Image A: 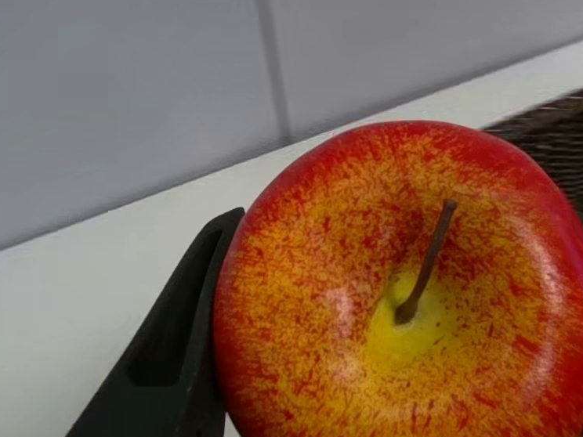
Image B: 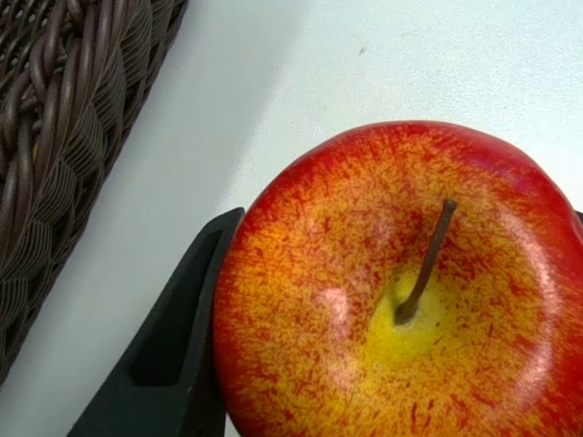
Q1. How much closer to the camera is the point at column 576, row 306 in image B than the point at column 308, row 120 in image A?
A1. 367 millimetres

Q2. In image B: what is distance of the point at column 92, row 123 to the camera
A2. 193 millimetres

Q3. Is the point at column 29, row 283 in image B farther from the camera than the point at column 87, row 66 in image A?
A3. No

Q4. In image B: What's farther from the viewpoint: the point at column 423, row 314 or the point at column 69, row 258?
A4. The point at column 69, row 258

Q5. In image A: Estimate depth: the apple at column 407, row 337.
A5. 77 millimetres

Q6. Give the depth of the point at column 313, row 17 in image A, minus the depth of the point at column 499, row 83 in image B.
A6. 143 millimetres

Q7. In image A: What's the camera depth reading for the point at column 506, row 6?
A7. 428 millimetres

